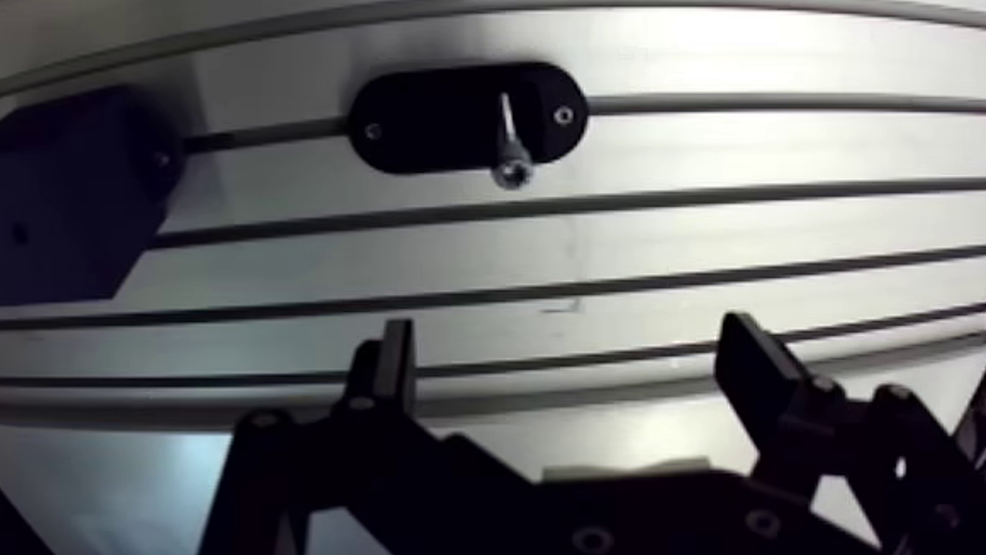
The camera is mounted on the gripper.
1. Determine whether the black holder is wider than 2.3 cm.
yep
2. In terms of depth, which comes first from the camera: the black holder or the dark block?
The black holder and the dark block differ in depth, and the closer of them is the dark block.
3. Estimate depth: the bolt. (Unit: centimeters) Round it.
From the viewpoint of this photo, the bolt is 24 cm away.
